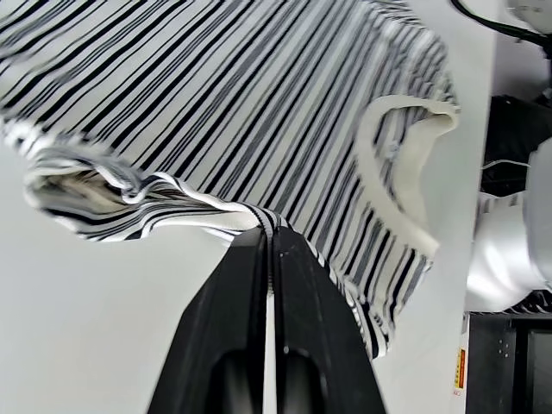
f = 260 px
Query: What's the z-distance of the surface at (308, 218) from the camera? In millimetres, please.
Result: The surface at (308, 218) sits about 181 mm away.
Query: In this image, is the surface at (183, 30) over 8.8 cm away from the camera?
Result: yes
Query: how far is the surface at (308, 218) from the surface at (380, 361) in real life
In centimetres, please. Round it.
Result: ~11 cm
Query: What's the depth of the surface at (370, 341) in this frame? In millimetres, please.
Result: It's 170 mm away.
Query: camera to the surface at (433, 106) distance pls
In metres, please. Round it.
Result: Depth: 0.24 m.
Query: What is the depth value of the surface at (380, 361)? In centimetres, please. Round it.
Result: That's 17 cm.
